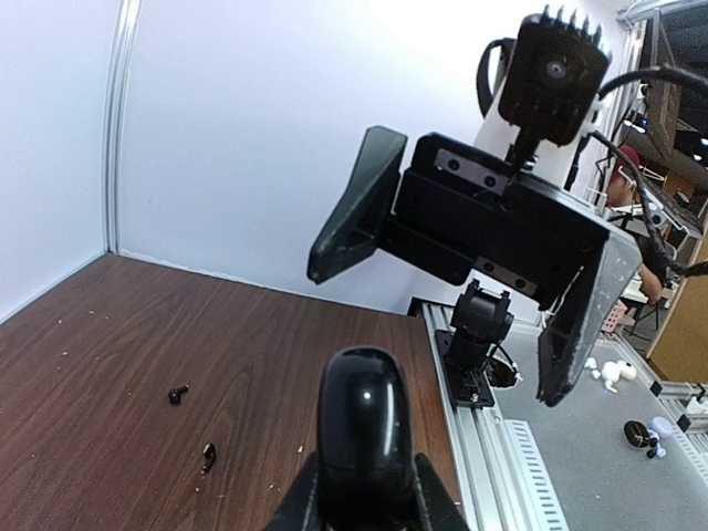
depth from camera for the charging case at (365,425)
Measure in mm.
68mm.

depth from camera for point (580,86)
Measure in mm.
109mm.

depth from camera for point (455,401)
Measure in mm.
504mm.

